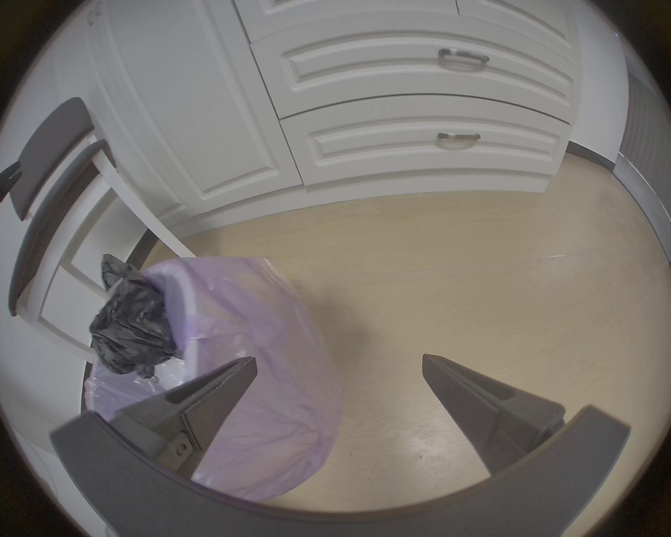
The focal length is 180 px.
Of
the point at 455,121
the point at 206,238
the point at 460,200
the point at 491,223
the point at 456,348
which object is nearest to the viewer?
the point at 456,348

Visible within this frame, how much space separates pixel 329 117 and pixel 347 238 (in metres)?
0.276

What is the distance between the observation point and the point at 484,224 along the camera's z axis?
36.0 centimetres

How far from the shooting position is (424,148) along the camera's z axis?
353 mm

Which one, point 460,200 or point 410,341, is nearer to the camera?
point 410,341

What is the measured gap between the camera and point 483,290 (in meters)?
0.281

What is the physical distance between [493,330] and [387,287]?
0.209m

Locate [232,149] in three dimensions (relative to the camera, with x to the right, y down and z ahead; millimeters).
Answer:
(-262, -304, 371)

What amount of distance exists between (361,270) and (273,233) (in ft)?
0.966

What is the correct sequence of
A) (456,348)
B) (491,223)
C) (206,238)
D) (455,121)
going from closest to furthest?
(456,348) < (455,121) < (491,223) < (206,238)

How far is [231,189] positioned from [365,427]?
0.645 metres

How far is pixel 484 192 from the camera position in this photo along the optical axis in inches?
16.49

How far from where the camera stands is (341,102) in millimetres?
291

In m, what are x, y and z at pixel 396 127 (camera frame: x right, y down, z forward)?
(0.134, -0.308, 0.324)

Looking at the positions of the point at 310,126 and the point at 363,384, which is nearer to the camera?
the point at 363,384

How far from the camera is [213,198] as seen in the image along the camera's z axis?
49.8 cm

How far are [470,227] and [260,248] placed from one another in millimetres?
551

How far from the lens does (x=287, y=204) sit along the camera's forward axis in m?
0.535

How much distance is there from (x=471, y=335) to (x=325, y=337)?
0.251 m

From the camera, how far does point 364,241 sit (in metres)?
0.414

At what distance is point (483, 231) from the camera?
351 millimetres

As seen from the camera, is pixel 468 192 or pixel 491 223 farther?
pixel 468 192

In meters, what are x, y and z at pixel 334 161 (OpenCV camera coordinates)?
(-0.001, -0.263, 0.407)
